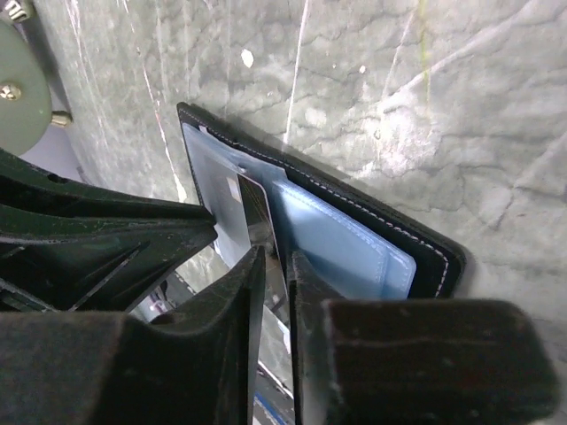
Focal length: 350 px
the surface at x=258, y=41 distance to camera ... 12.4 centimetres.
the surface at x=383, y=169 camera range ... 10.4 centimetres.
viewer distance to the surface at x=112, y=250 ... 17.0 centimetres.
the surface at x=527, y=190 z distance from camera ... 7.6 centimetres.
